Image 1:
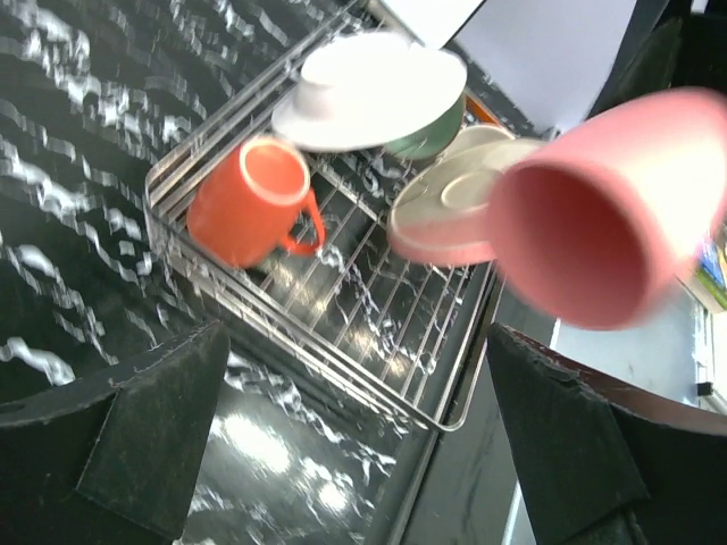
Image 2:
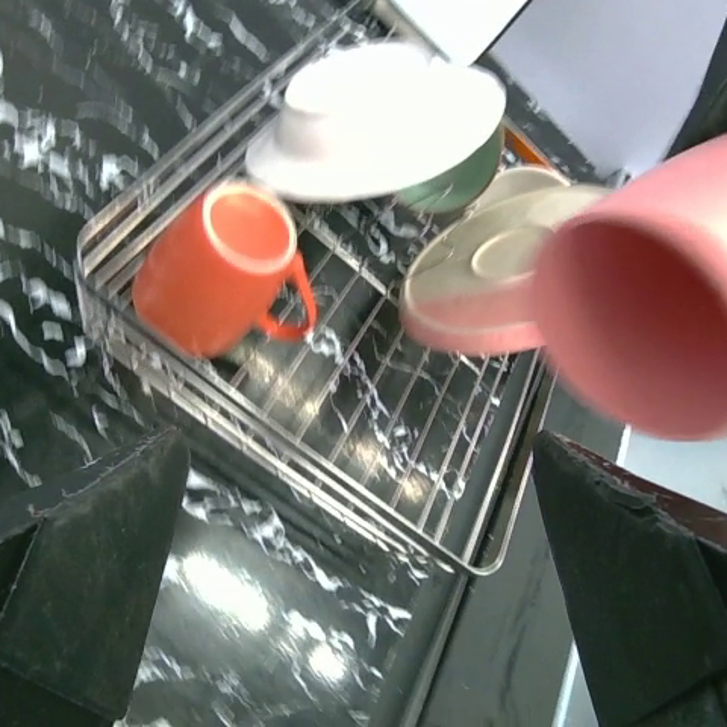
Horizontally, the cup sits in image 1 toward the left.
